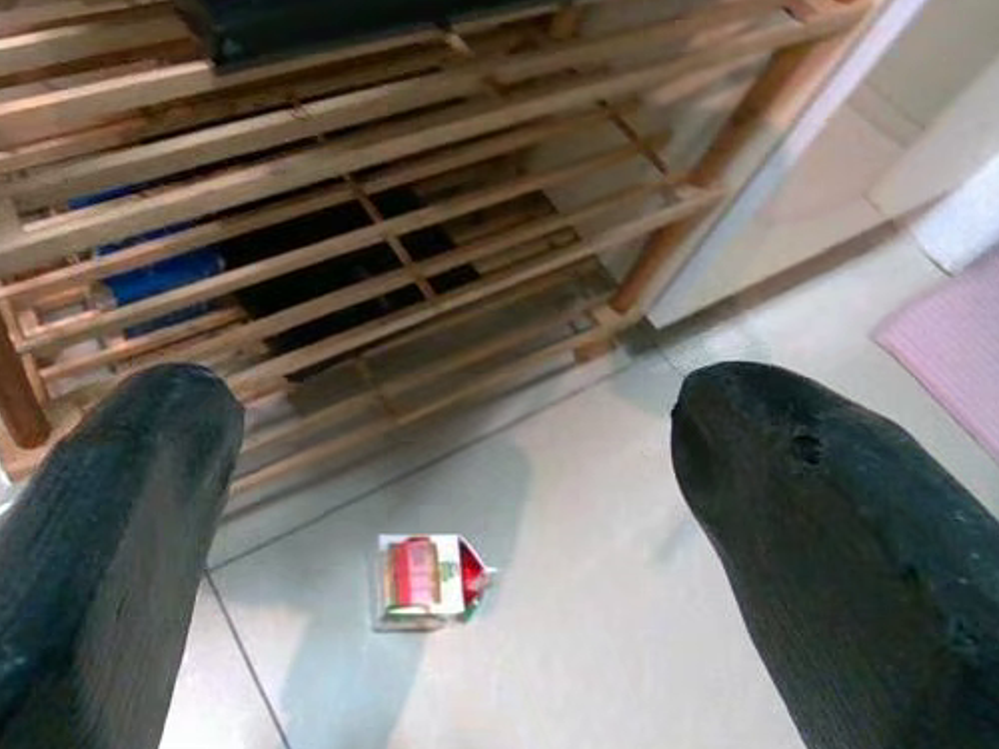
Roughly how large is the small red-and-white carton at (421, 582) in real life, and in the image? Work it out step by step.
Real span ≈ 10.5 cm
Endpoints: (376, 582), (490, 582)
Apparent span = 490 − 376 = 114 px
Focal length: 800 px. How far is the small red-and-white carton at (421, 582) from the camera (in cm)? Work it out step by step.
Depth = focal length × real span ÷ apparent span = 800 × 10.5 ÷ 114 = 73.7 cm
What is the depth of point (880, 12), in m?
0.548
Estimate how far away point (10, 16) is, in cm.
43.4
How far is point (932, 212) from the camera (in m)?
1.085
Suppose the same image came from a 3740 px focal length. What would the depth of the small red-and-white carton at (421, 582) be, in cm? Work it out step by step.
Depth = focal length × real span ÷ apparent span = 3740 × 10.5 ÷ 114 = 344.5 cm
